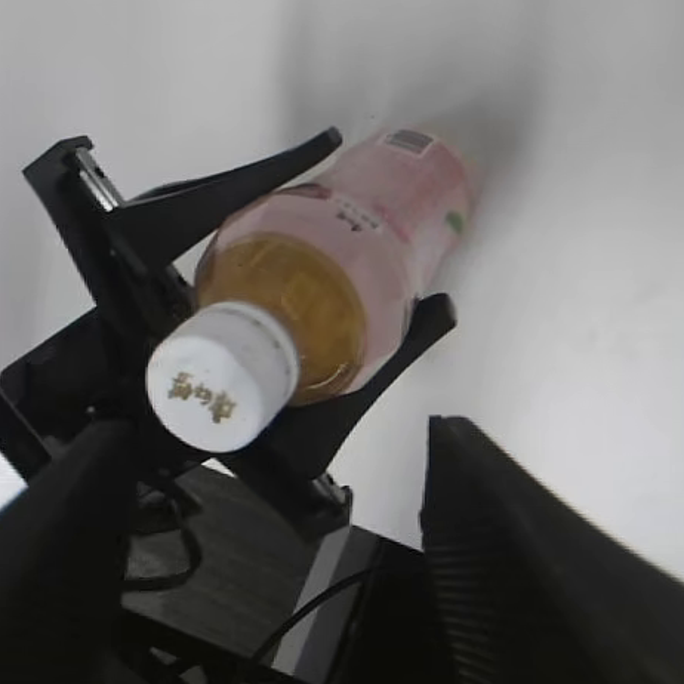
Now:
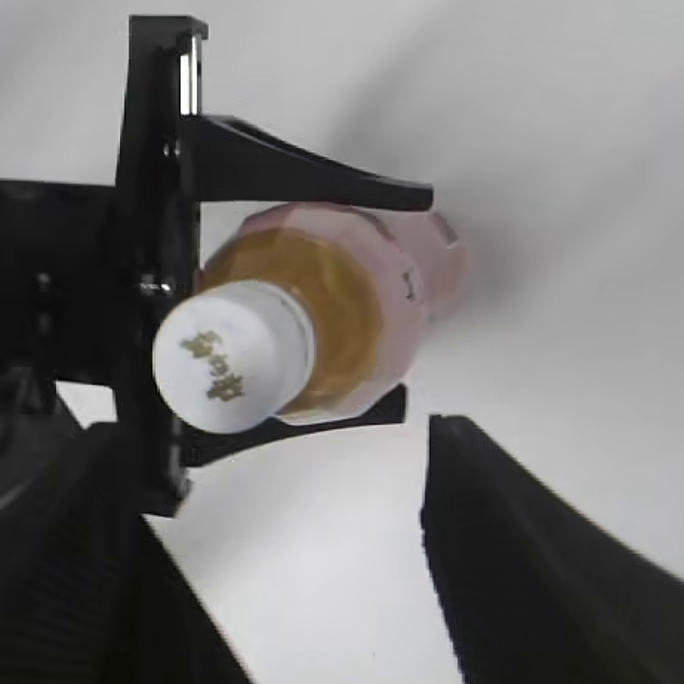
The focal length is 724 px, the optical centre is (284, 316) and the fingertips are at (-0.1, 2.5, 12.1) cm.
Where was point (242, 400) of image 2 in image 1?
[239, 409]
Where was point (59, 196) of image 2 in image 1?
[66, 339]
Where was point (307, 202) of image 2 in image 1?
[230, 216]
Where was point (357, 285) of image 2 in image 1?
[295, 255]
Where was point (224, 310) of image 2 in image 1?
[175, 349]
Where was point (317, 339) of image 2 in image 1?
[282, 320]
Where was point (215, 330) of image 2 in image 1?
[181, 369]
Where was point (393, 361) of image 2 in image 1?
[377, 292]
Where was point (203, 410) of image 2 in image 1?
[218, 435]
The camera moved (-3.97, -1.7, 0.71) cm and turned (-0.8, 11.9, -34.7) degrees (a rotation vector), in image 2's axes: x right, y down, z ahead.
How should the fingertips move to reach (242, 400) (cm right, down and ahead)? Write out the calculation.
Match in image 1: (239, 409)
Lens distortion: small
Without the rotation = (239, 409) rotated by (0.8, -11.9, 34.7) degrees = (49, 314)
Disparity in x = 49 - 242 = -193 px
Pixels from centre = 49 - 284 = -235 px
Depth = (focal length × move right - pixels from centre × move ahead) / disparity = (724 × (-3.97) - (-235) × 0.71) / (-193) = (-2874.28 - (-166.85)) / (-193) = -2707.43 / (-193) = 14.0 cm
Right of the camera = (x - centre x) × depth / focal length = (242 - 284) × 14.0 / 724 = -0.8 cm
Down from the camera = (y - centre y) × depth / focal length = (400 - 316) × 14.0 / 724 = 1.6 cm
Offset = (right, down, depth) - fingertips = (-0.8, 1.6, 14.0) - (-0.1, 2.5, 12.1) = (-0.7, -0.9, 1.9) cm
Between the fingers? no
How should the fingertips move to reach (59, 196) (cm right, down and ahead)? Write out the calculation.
Match in image 1: (66, 339)
Lens distortion: small
Without the rotation = (66, 339) rotated by (0.8, -11.9, 34.7) degrees = (-70, 145)
Disparity in x = -70 - 59 = -129 px
Pixels from centre = -70 - 284 = -354 px
Depth = (focal length × move right - pixels from centre × move ahead) / disparity = (724 × (-3.97) - (-354) × 0.71) / (-129) = (-2874.28 - (-251.34)) / (-129) = -2622.94 / (-129) = 20.3 cm
Right of the camera = (x - centre x) × depth / focal length = (59 - 284) × 20.3 / 724 = -6.3 cm
Down from the camera = (y - centre y) × depth / focal length = (196 - 316) × 20.3 / 724 = -3.4 cm
Offset = (right, down, depth) - fingertips = (-6.3, -3.4, 20.3) - (-0.1, 2.5, 12.1) = (-6.2, -5.9, 8.2) cm
Between the fingers? no
